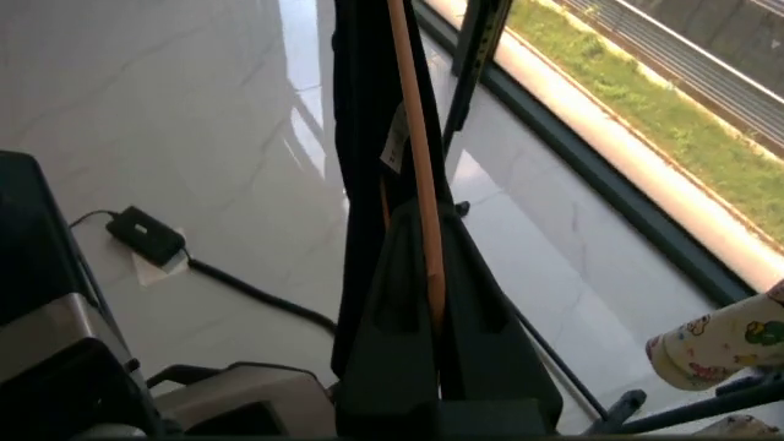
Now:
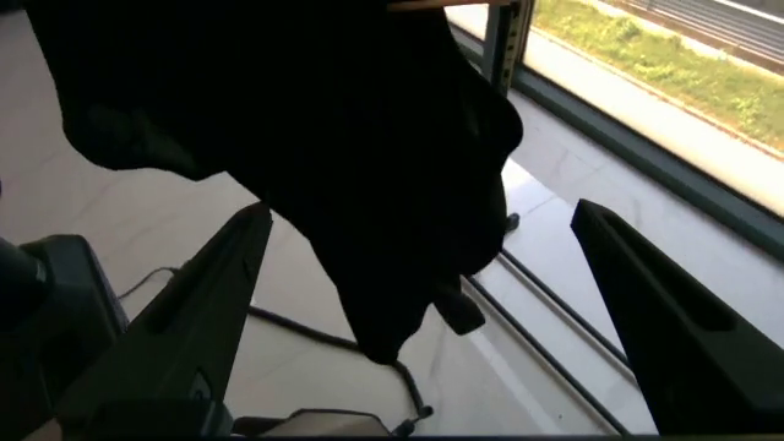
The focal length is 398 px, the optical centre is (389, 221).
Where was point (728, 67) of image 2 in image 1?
[672, 98]
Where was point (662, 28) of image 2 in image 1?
[622, 51]
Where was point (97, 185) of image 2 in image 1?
[32, 113]
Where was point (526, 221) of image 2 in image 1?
[474, 209]
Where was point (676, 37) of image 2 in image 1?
[634, 61]
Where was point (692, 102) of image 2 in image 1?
[638, 125]
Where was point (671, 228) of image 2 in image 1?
[601, 233]
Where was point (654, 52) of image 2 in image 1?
[612, 72]
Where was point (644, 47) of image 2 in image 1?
[605, 66]
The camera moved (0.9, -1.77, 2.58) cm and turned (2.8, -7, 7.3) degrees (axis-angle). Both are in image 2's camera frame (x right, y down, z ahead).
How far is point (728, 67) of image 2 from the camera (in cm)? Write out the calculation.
Match in image 1: (672, 98)
Lens distortion: small
Corrected for the turn = (672, 98) rotated by (-2.8, 7, -7.3) degrees = (727, 67)
Shift in x = 727 - 728 = -1 px, too small to triangulate
Estimated depth ≈ 324.7 cm
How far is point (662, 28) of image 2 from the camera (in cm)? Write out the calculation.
Match in image 1: (622, 51)
Lens distortion: small
Corrected for the turn = (622, 51) rotated by (-2.8, 7, -7.3) degrees = (662, 28)
Shift in x = 662 - 662 = 0 px, too small to triangulate
Estimated depth ≈ 345.3 cm
